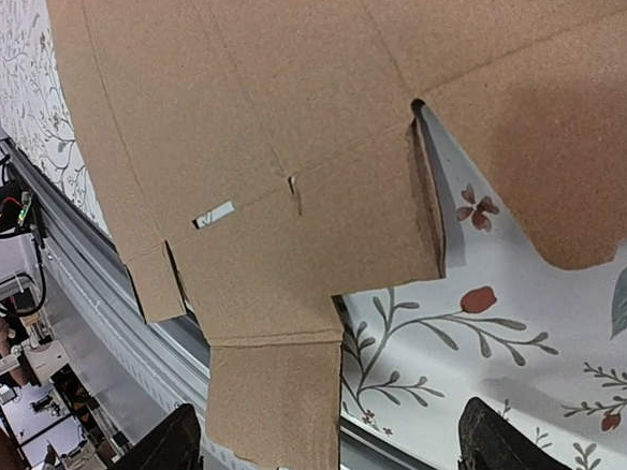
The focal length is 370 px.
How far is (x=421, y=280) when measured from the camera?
96 millimetres

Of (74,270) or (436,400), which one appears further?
(74,270)

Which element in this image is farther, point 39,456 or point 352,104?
point 39,456

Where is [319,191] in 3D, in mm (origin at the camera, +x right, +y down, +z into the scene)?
(2, -13, 108)

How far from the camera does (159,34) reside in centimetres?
12.8

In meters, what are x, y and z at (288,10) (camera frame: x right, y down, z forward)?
(-0.008, -0.065, 0.092)

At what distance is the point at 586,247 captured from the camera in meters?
0.07

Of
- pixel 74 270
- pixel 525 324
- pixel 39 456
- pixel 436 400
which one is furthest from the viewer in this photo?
pixel 39 456

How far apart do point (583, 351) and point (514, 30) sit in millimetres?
82

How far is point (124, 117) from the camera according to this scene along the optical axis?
16.2cm

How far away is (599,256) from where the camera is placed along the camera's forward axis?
63mm

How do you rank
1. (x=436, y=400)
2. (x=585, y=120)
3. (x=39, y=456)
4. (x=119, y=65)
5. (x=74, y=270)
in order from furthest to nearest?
(x=39, y=456), (x=74, y=270), (x=119, y=65), (x=436, y=400), (x=585, y=120)

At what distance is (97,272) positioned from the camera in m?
0.28

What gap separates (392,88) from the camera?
0.08 meters

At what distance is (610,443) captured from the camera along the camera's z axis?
7.5cm

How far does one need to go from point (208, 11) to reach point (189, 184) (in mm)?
69

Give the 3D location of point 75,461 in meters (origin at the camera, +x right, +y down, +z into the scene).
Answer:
(-2.209, 2.079, 2.432)

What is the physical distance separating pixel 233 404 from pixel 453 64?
0.15m

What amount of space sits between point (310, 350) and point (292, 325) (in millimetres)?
13

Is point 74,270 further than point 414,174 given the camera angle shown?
Yes

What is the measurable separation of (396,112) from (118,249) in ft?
0.64

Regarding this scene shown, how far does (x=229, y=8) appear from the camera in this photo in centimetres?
10.3

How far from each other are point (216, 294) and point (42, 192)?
322 millimetres
